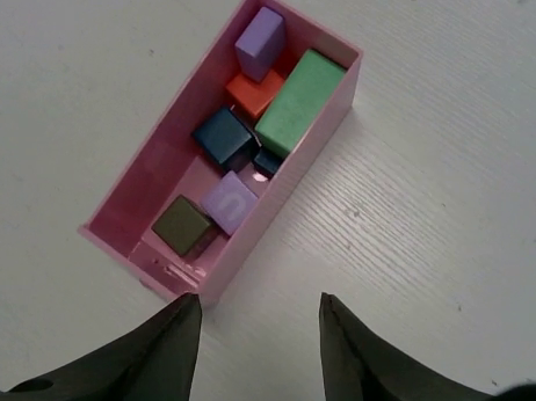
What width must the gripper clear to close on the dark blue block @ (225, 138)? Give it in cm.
3.6 cm.
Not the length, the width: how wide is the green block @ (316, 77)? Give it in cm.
2.6 cm.
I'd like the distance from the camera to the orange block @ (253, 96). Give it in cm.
28.1 cm.
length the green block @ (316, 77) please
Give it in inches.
2.4 in.
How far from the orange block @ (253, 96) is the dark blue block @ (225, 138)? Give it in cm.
3.1 cm.
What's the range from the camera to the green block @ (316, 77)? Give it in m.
0.264 m.
